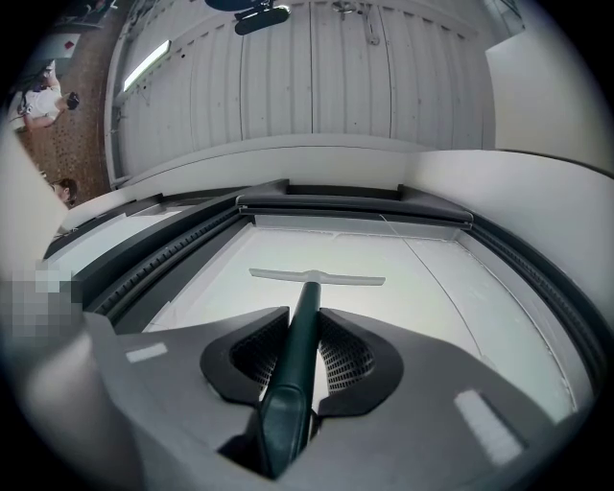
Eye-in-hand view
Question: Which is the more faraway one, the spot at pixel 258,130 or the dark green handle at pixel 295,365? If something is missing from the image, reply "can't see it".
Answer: The spot at pixel 258,130.

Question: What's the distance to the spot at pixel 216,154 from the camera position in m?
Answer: About 1.081 metres.

